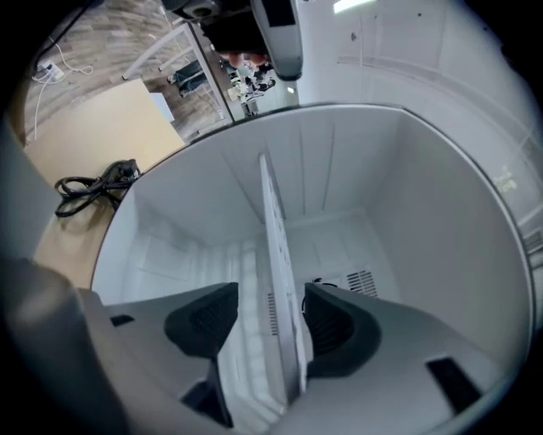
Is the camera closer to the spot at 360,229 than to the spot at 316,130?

no

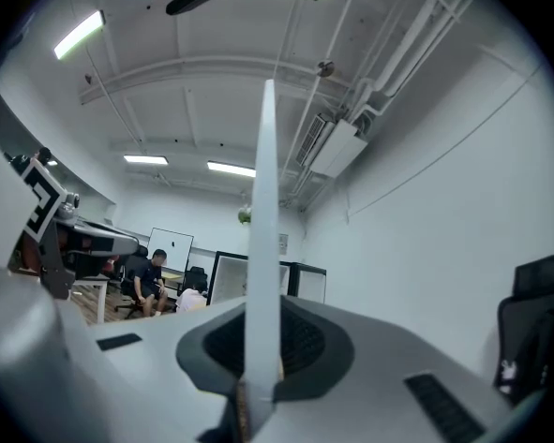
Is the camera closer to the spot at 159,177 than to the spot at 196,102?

no

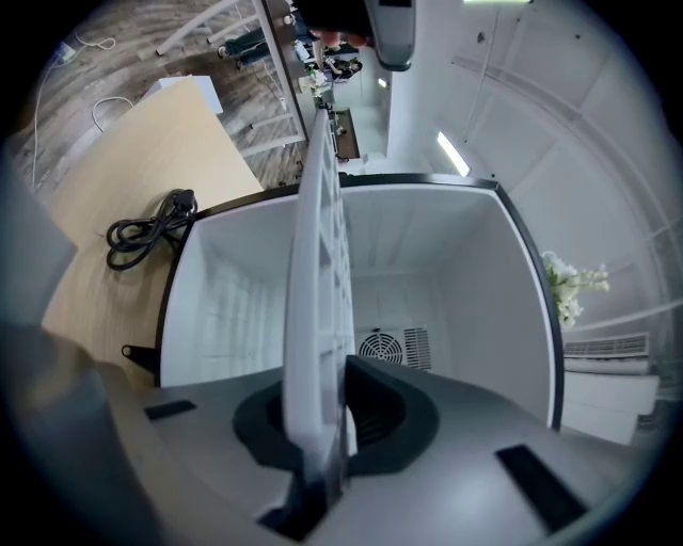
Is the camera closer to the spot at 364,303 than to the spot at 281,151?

yes

